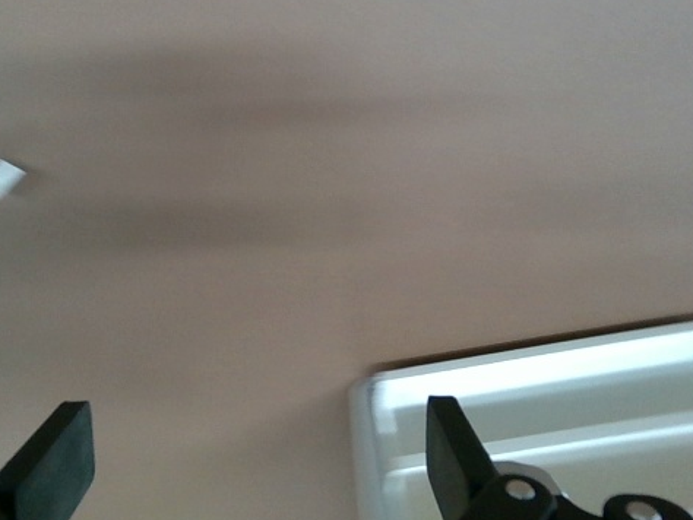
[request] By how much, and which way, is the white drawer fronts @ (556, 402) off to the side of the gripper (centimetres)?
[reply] Right: 19.9 cm
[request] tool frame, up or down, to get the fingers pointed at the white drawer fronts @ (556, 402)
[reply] Down
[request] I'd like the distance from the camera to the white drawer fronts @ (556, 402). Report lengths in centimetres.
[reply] ~41.2 cm
